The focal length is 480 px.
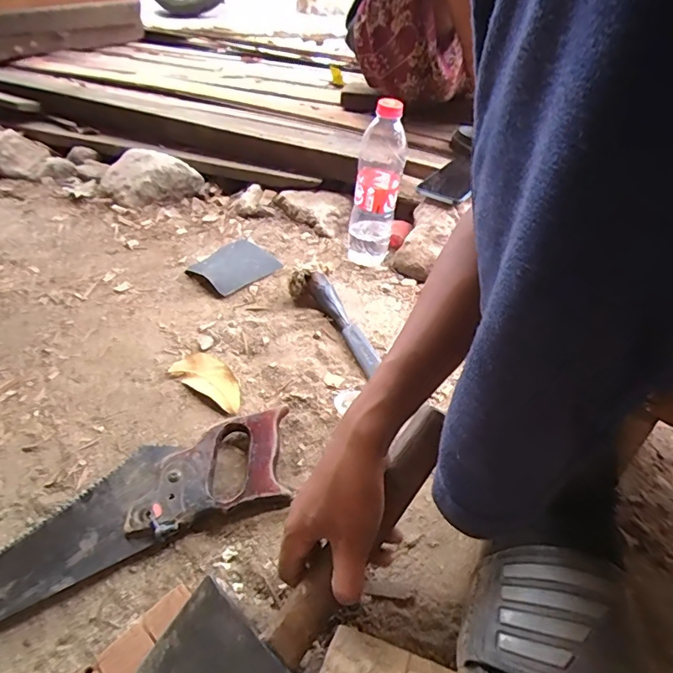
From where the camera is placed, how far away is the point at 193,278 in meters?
0.698

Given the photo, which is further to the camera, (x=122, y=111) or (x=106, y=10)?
(x=106, y=10)

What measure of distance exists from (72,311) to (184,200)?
0.332 m

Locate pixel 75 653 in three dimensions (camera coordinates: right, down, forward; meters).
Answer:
(-0.197, 0.240, 0.362)

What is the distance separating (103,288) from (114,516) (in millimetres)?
371

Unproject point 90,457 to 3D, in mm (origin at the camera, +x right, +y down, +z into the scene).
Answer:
(-244, 120, 474)

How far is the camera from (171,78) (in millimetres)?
1362

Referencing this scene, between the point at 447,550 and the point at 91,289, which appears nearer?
the point at 447,550

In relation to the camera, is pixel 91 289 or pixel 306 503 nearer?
pixel 306 503

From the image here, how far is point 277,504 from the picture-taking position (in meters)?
0.435

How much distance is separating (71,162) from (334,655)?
996 millimetres

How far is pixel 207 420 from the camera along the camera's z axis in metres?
0.507

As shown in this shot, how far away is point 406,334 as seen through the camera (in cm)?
35.5

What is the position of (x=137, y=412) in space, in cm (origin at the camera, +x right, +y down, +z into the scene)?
(-21.4, 8.2, 51.5)

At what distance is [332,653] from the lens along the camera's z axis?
31.4 cm

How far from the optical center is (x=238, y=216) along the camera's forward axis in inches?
32.43

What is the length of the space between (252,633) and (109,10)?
1579 millimetres

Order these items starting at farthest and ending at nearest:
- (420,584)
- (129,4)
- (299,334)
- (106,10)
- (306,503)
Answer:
(129,4) → (106,10) → (299,334) → (420,584) → (306,503)

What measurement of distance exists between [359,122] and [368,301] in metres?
0.592

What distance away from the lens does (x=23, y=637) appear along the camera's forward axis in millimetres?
372

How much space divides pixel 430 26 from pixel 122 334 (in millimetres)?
737

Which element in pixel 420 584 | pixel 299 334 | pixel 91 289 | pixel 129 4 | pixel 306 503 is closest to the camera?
pixel 306 503

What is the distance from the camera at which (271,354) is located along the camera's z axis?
573 mm
